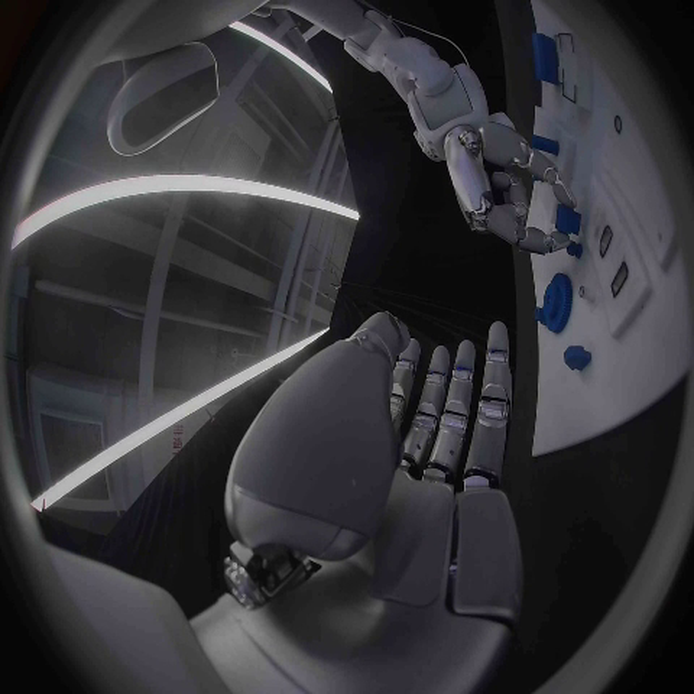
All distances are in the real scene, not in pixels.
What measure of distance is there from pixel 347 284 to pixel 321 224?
5.346ft

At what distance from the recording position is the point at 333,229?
9.383 feet

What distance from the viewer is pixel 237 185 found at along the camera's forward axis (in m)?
1.189

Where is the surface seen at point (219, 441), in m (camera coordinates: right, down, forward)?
(-0.590, 0.335, 0.739)

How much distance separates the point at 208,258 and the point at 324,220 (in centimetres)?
171.3

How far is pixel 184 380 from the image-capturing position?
5.595 ft

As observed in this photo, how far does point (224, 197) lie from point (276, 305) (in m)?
1.176

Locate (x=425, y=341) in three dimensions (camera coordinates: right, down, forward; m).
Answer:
(0.397, -0.028, 1.006)

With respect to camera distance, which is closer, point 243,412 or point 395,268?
point 243,412

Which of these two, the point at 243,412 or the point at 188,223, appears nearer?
the point at 243,412

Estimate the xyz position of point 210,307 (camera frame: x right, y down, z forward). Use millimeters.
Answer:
(-1485, -351, 1778)

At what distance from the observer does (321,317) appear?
2.872 metres

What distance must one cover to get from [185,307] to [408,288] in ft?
6.708

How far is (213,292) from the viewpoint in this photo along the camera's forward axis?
5.820 ft

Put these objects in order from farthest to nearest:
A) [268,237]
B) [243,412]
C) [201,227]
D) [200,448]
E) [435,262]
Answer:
[268,237]
[201,227]
[435,262]
[243,412]
[200,448]

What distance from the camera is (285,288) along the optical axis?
7.674 feet

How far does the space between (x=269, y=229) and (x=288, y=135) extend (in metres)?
1.056

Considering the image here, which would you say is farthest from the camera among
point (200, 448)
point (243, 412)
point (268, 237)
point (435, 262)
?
point (268, 237)

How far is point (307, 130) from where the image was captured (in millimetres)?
2078

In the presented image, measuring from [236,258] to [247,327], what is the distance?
2.204 feet

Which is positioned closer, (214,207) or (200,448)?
(200,448)

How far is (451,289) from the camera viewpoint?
42.72 inches

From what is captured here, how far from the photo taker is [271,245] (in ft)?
7.440
